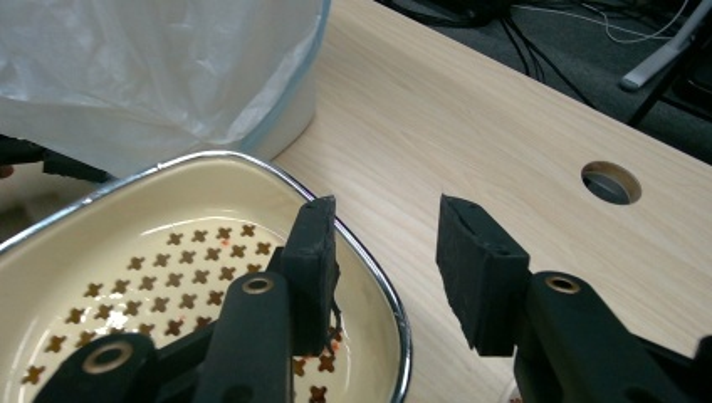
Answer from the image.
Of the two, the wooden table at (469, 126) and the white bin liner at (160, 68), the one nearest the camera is the white bin liner.
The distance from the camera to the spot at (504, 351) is 0.079 m.
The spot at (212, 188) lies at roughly 0.168 m from the camera.
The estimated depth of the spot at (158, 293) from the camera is 0.153 m.
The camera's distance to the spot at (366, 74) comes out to 0.405 m.
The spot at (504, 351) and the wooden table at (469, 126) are 0.311 m apart.
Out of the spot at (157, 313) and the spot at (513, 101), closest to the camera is the spot at (157, 313).
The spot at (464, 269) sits 0.085 m from the camera.
